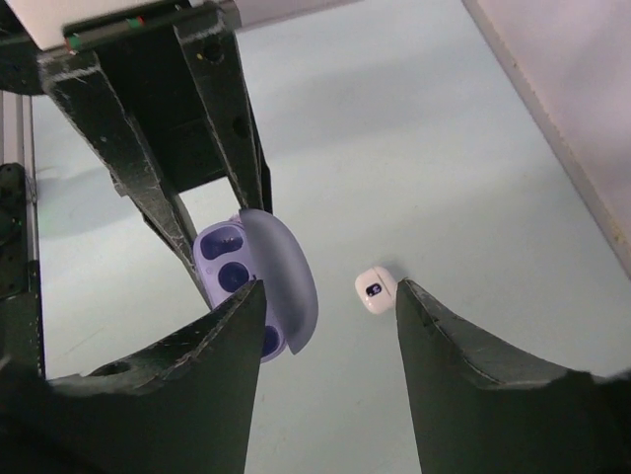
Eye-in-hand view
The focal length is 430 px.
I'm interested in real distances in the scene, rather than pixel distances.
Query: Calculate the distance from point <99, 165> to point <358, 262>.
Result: 0.40 metres
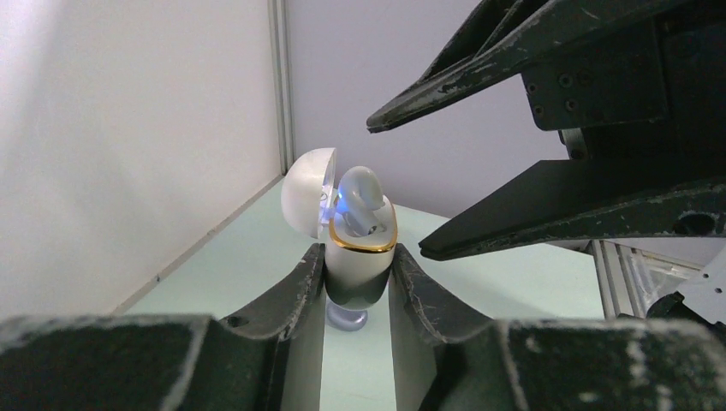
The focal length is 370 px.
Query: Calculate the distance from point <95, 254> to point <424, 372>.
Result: 0.61 metres
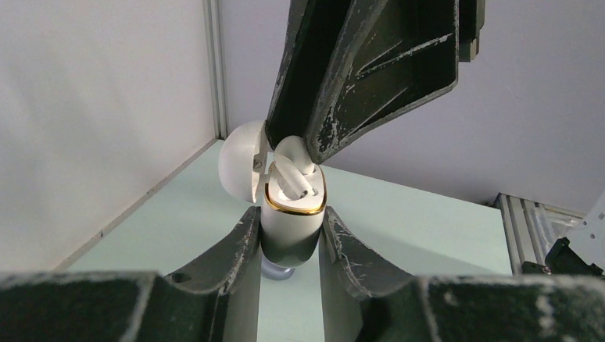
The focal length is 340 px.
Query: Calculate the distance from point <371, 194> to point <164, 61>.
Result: 0.52 metres
